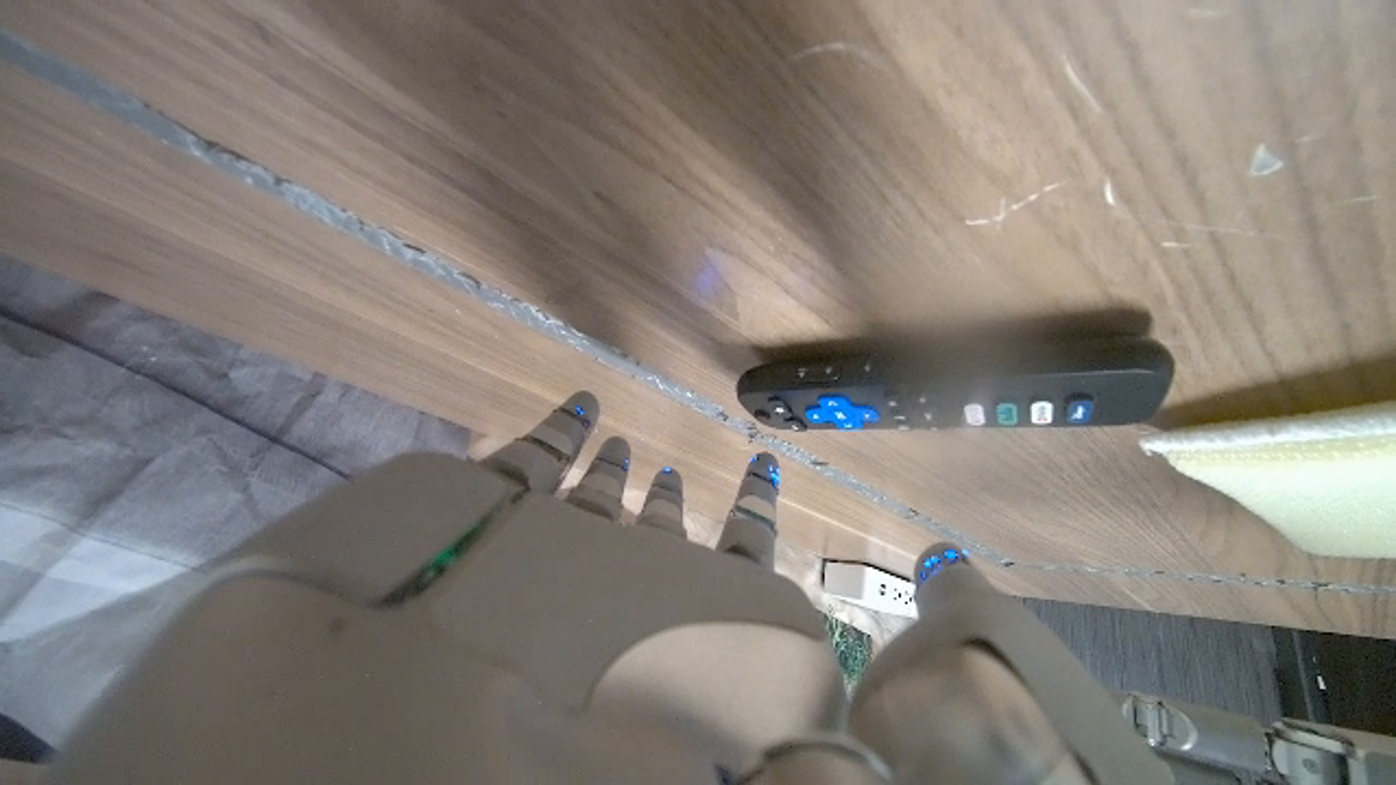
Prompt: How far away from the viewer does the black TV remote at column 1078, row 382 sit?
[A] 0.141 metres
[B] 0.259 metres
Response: A

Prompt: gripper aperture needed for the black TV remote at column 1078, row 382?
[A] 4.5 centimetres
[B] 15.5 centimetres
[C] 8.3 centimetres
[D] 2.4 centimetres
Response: D

